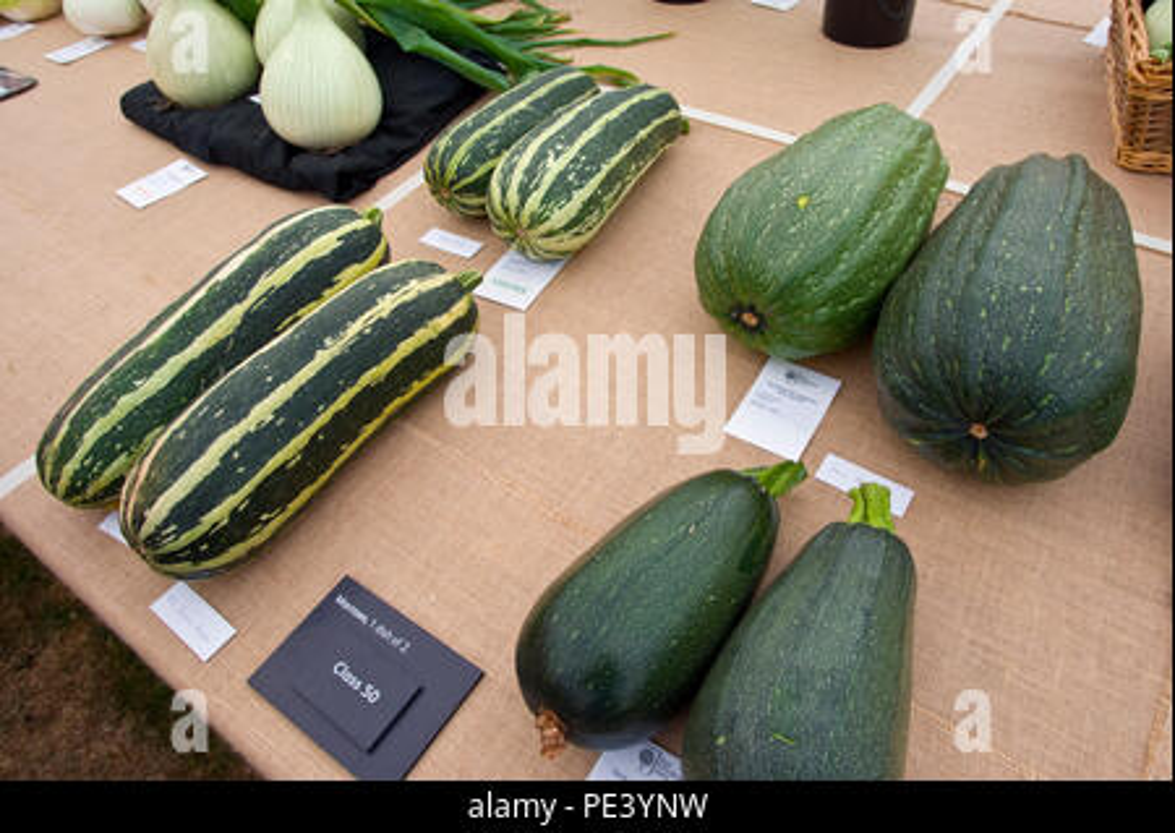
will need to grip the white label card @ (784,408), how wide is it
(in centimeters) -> roughly 8 cm
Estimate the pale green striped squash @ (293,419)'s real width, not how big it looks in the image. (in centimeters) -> roughly 11 cm
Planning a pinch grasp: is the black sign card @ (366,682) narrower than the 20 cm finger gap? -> yes
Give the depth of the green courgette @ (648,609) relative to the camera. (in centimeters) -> roughly 57 cm
